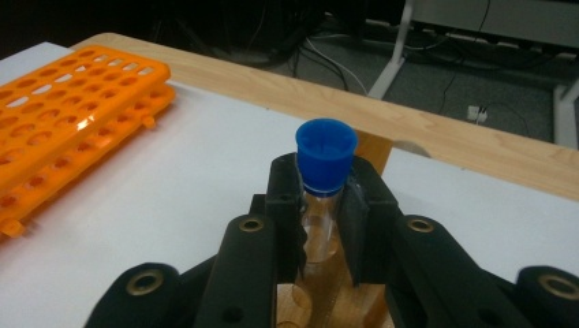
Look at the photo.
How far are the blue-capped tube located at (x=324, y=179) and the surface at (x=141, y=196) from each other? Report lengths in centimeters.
22.2 centimeters.
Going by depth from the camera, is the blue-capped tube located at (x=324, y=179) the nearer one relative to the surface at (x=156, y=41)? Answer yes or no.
Yes.
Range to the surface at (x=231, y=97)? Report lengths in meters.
0.380 meters.
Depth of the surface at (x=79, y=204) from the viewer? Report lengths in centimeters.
24.5 centimeters.
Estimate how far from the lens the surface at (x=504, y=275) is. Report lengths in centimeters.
19.8 centimeters.
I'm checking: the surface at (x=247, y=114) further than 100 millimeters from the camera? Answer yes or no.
Yes.
